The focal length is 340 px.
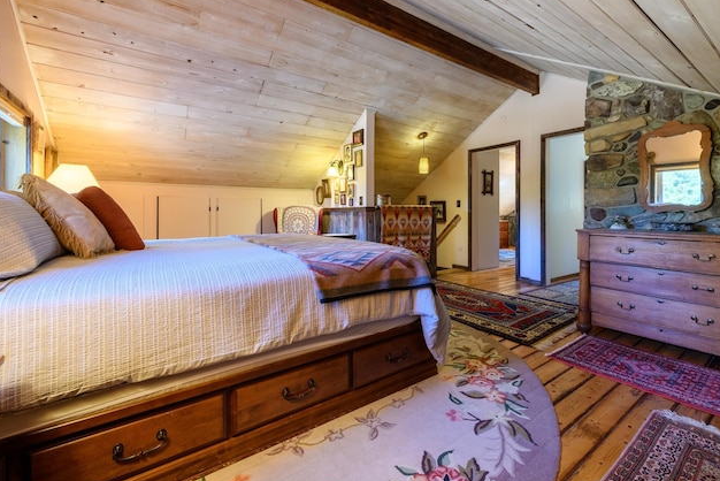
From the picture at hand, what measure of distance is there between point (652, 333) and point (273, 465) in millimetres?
2552

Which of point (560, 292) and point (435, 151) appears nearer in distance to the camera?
point (560, 292)

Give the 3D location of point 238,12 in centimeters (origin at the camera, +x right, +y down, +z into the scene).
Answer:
(-95, -179, 267)

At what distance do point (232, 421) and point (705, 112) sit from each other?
3676 mm

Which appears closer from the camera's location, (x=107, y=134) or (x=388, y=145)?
(x=107, y=134)

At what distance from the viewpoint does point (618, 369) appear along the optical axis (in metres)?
2.06

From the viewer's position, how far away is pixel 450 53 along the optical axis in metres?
3.46

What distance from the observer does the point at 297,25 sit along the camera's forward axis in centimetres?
291

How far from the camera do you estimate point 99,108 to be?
323 cm

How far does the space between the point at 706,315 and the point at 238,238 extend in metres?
3.11

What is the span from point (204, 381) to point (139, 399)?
20 cm

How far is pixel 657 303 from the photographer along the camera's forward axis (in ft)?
7.47

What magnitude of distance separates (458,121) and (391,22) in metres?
2.21

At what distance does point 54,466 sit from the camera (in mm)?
990

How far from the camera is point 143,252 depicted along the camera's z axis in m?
1.78

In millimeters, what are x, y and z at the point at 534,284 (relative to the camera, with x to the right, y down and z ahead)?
(2298, 584, 4451)

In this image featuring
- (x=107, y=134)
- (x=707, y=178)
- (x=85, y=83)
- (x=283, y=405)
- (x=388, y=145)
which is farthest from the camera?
(x=388, y=145)

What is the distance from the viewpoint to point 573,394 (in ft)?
5.91

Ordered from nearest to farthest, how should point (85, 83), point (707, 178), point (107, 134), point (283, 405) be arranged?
point (283, 405) < point (707, 178) < point (85, 83) < point (107, 134)

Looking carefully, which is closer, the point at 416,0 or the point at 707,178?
the point at 707,178

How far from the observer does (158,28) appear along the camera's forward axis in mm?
2654

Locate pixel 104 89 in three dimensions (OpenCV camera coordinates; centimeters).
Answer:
(-228, -135, 304)

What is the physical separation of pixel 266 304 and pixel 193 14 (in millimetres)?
2552
